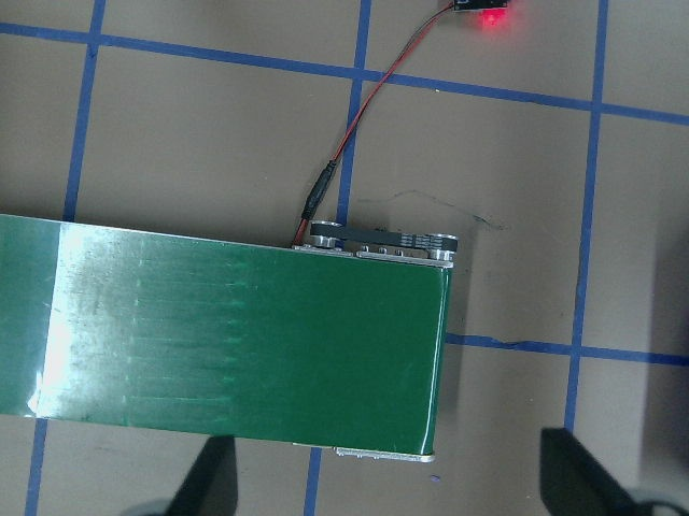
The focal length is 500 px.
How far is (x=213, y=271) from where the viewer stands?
1.275ft

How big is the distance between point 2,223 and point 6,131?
114mm

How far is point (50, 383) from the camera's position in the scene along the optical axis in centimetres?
38.1

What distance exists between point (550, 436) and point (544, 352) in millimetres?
361

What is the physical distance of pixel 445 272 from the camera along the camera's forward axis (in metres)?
0.398

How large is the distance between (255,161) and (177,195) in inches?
3.03

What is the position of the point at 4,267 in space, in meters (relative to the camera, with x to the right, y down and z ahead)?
(-0.263, 0.007, 0.379)

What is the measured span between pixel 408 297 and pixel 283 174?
165 mm

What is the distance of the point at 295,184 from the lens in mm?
459

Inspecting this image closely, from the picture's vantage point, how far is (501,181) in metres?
0.475

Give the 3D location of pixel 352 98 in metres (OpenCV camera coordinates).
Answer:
(0.003, -0.149, 0.466)

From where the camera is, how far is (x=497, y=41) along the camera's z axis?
47.9 cm

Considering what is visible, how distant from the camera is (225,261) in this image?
0.389 m

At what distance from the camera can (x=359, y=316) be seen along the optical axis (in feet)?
1.292

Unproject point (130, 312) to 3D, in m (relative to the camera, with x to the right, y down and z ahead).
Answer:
(-0.169, 0.043, 0.385)

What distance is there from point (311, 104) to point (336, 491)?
357 mm

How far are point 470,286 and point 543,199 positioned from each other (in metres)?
0.110

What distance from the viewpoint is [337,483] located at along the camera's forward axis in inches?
17.84

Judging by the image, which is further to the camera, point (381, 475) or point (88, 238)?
point (381, 475)

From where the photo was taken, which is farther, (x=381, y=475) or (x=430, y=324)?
(x=381, y=475)

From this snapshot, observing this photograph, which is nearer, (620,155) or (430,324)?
(430,324)
